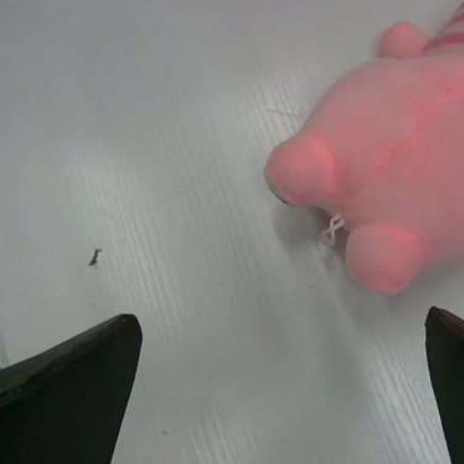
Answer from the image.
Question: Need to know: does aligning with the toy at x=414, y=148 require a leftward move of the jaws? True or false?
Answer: False

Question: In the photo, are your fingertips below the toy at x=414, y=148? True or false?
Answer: True

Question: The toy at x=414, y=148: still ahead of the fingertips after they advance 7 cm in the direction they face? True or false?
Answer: True

